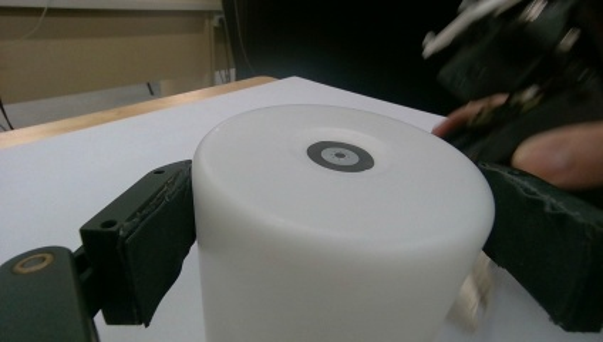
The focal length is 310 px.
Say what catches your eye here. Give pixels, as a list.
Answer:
- cylinder (334, 228)

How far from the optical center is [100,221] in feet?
0.21

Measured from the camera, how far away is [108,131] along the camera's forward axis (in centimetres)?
35.2

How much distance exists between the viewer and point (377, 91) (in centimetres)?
99.0

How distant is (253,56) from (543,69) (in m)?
1.40

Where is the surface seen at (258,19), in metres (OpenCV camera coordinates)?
(-0.184, -0.644, 1.304)

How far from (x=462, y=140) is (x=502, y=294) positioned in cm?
11.5

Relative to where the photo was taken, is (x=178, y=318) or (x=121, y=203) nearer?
(x=121, y=203)

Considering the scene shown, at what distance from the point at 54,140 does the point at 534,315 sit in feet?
1.46

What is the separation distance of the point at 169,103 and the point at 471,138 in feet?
1.48

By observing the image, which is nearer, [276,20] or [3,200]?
[3,200]

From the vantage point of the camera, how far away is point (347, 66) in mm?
1045

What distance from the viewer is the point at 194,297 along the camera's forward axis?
0.18 metres

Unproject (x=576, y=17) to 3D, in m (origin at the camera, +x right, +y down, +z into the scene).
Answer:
(0.110, -0.061, 0.123)

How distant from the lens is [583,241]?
0.06m

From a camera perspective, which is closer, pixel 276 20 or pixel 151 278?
pixel 151 278

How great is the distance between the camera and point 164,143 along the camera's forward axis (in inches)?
13.45

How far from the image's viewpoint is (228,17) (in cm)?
144.5
